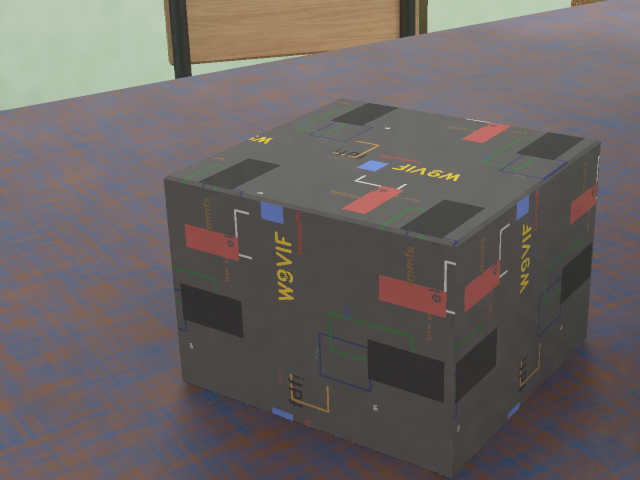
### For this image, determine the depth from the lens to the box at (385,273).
Close to 9.9 inches.

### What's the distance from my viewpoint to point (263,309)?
Depth: 10.9 inches.

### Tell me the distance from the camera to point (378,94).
That's 22.2 inches.

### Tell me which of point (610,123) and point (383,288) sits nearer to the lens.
The closer one is point (383,288).

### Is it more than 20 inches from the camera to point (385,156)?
No.

